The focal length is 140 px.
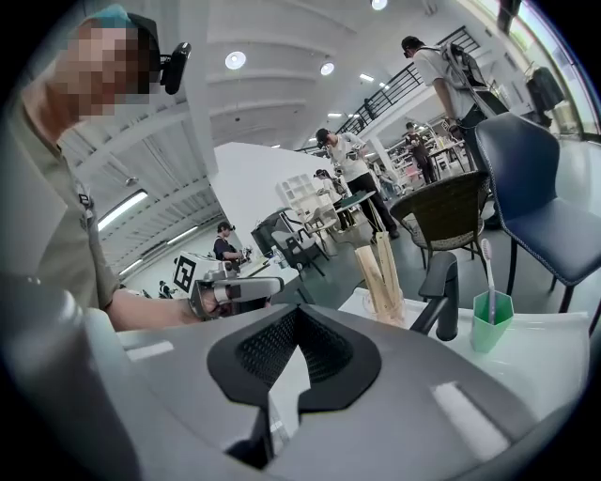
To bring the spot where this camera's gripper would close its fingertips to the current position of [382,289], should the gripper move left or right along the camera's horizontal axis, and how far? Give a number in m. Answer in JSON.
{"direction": "right", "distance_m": 0.190}

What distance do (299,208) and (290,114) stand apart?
4411 millimetres

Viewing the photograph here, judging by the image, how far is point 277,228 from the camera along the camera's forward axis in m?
2.27

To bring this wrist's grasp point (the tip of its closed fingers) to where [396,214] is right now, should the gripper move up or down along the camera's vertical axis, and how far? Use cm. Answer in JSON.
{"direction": "up", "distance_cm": 15.7}

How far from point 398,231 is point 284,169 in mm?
3095

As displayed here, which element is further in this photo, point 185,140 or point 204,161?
point 204,161

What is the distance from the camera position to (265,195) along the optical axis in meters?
3.12

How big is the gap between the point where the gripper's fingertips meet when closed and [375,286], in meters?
0.27

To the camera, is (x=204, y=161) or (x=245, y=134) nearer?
(x=204, y=161)

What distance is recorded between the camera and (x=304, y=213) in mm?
3706

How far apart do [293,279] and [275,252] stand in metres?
0.22

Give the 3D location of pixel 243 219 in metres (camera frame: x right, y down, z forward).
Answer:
(-1.137, -0.326, 2.680)

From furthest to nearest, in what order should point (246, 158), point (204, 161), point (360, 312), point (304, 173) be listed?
point (304, 173)
point (246, 158)
point (204, 161)
point (360, 312)

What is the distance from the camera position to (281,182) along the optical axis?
3.46 m

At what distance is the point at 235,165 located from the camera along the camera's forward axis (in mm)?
2818

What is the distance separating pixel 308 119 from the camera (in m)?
4.99

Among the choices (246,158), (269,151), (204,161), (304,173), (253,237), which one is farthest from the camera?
(304,173)

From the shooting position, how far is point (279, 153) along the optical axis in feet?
11.88

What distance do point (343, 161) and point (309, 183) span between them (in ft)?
8.24

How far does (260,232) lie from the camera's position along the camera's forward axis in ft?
8.31

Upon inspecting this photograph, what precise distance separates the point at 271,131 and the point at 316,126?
1865 mm

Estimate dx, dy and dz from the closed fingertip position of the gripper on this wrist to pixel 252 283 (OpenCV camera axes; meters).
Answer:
(-0.065, 0.016, 0.089)

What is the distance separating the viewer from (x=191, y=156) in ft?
5.98

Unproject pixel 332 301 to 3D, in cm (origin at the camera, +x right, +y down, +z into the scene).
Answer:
(28.2, 58.7, 120.5)

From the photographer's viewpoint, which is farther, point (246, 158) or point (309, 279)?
point (246, 158)

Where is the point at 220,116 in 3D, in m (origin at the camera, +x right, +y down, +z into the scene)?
(-2.765, -4.047, 3.618)

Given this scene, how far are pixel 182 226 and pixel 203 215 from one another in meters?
0.78
